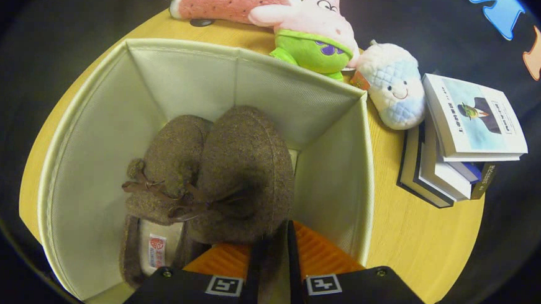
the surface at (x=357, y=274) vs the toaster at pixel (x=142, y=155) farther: Toaster not visible
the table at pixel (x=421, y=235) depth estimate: 283 mm
